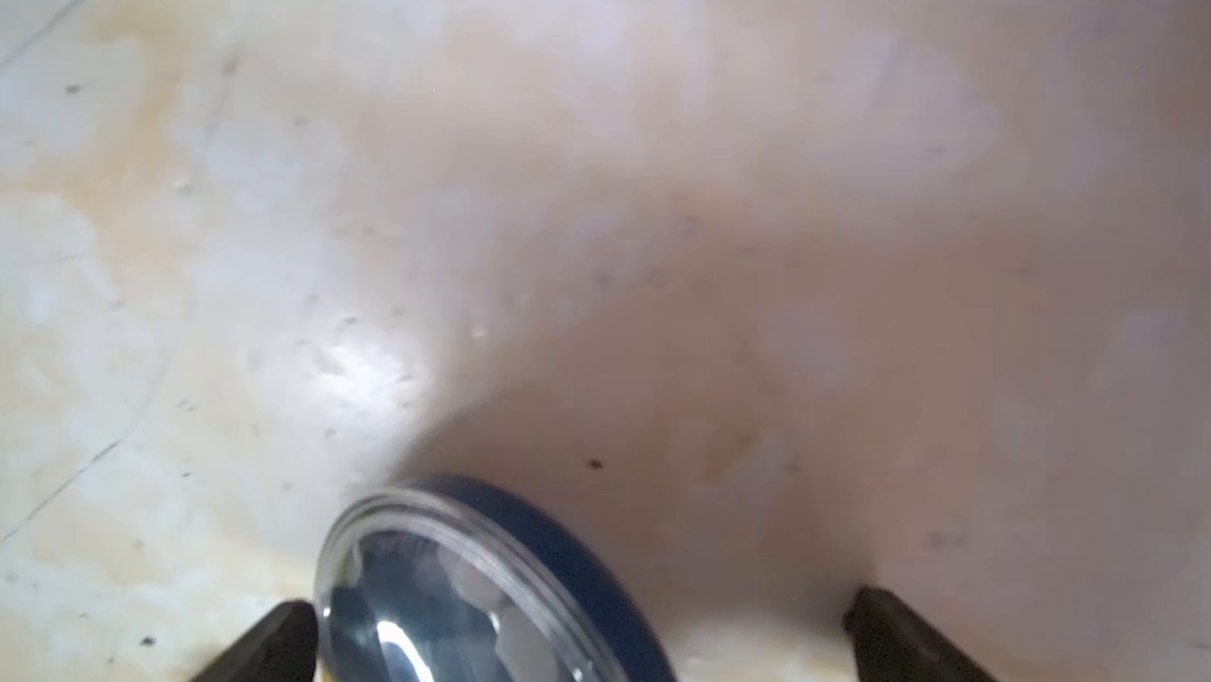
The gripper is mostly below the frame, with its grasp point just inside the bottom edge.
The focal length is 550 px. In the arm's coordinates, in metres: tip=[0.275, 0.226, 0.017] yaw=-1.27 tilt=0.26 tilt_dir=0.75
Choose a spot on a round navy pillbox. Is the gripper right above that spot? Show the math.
Round navy pillbox: at (511, 658)
Going straight down, the gripper lands at: (581, 646)
Gap right in the picture ≈ -0.010 m
Gap up in the picture ≈ 0.005 m (measured in the arm's xy plane; from this camera angle, the point appears below the landing spot)
Picture right, in the arm's axes = (cos(yaw), sin(yaw)) = (cos(-1.27), sin(-1.27)) = (0.296, -0.955)
Picture up, in the arm's axes = (-sin(yaw), cos(yaw)) = (0.955, 0.296)
Move = gap right × picture right + gap up × picture up = -0.010 × (0.296, -0.955) + 0.005 × (0.955, 0.296) = (0.002, 0.011) m
Goal = tip + move = (0.275, 0.226) + (0.002, 0.011) = (0.277, 0.237) m
Length of the move = √(0.002² + 0.011²) = 0.011 m
Lined up (within 0.02 m)? 0.011 < 0.02, so yes
